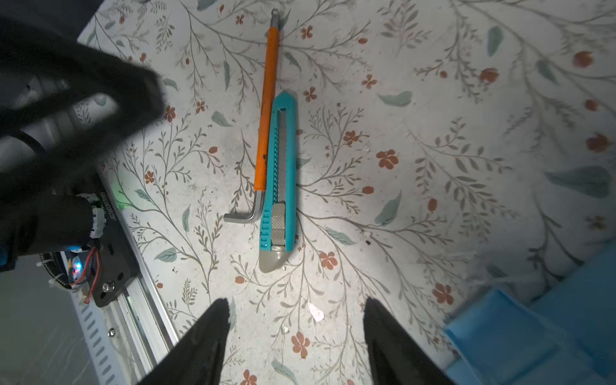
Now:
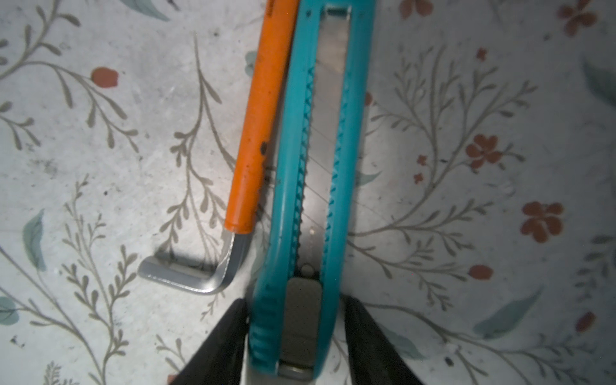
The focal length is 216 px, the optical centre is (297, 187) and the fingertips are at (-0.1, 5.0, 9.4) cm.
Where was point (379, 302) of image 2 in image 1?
[324, 216]
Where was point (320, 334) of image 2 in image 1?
[286, 227]
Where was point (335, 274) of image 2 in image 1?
[291, 198]
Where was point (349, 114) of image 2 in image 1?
[289, 138]
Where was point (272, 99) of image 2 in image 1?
[265, 140]
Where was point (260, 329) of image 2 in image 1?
[263, 231]
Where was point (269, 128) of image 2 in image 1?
[265, 149]
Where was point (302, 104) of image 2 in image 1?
[274, 139]
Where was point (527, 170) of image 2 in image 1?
[372, 139]
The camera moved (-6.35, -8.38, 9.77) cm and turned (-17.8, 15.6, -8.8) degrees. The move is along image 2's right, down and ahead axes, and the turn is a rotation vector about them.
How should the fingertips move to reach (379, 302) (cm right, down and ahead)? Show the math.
Match in image 1: (324, 216)
Lens distortion: small
With the camera's turn undone = (324, 216) rotated by (17.8, -15.6, 8.8) degrees = (265, 147)
Disparity in y = 147 - 302 = -155 px
Pixels from centre = 147 - 187 = -40 px
Depth = (focal length × move down - pixels from centre × move ahead) / disparity = (216 × (-8.38) - (-40) × 9.77) / (-155) = (-1810.08 - (-390.8)) / (-155) = -1419.28 / (-155) = 9.2 cm
Right of the camera ≈ 3.5 cm
Down from the camera ≈ 4.6 cm
From the fingertips = (right, down, depth) - fingertips = (3.5, 4.6, 9.2) - (-0.1, 5.0, 9.4) = (3.6, -0.4, -0.2) cm
Between the fingers? maybe
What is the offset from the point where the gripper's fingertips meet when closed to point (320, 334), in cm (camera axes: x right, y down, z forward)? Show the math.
Match in image 1: (286, 227)
Lens distortion: small
With the camera's turn undone = (286, 227) rotated by (17.8, -15.6, 8.8) degrees = (224, 152)
Disparity in y = 152 - 334 = -182 px
Pixels from centre = 152 - 187 = -35 px
Depth = (focal length × move down - pixels from centre × move ahead) / disparity = (216 × (-8.38) - (-35) × 9.77) / (-182) = (-1810.08 - (-341.95)) / (-182) = -1468.13 / (-182) = 8.1 cm
Right of the camera ≈ 0.9 cm
Down from the camera ≈ 5.2 cm
From the fingertips = (right, down, depth) - fingertips = (0.9, 5.2, 8.1) - (-0.1, 5.0, 9.4) = (1.0, 0.2, -1.3) cm
Between the fingers? yes
